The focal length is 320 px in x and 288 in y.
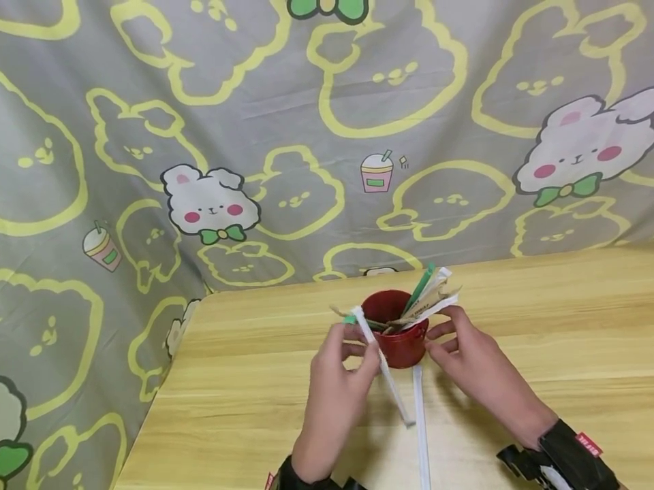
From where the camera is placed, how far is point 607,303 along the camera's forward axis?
1.729 ft

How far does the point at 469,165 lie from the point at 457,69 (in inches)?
6.33

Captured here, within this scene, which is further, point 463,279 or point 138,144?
point 463,279

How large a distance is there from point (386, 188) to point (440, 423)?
1.313ft

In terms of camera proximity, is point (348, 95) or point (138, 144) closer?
point (348, 95)

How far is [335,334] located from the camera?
14.75 inches

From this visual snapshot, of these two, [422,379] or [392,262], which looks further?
[392,262]

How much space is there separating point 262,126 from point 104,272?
0.352 meters

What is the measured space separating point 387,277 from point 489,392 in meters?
0.356

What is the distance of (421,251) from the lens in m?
0.650

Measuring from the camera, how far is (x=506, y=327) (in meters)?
0.536

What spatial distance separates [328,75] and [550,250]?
540 millimetres

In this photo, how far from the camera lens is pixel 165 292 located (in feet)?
2.146

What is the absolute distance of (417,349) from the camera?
49.3 centimetres

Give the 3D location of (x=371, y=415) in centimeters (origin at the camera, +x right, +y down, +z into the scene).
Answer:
(6.6, 28.3, 47.7)

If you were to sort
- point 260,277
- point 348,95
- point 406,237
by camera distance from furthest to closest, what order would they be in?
point 260,277
point 406,237
point 348,95

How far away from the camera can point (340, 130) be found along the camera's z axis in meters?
0.499

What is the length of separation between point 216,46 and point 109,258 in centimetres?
37.9

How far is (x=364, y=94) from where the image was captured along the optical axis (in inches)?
18.21

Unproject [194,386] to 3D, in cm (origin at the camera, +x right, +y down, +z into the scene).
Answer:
(-24.2, 28.7, 58.6)

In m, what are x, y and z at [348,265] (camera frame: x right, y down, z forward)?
(0.046, 0.049, 0.689)

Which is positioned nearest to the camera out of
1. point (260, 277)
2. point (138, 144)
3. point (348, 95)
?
point (348, 95)

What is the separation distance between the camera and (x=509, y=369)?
356 millimetres
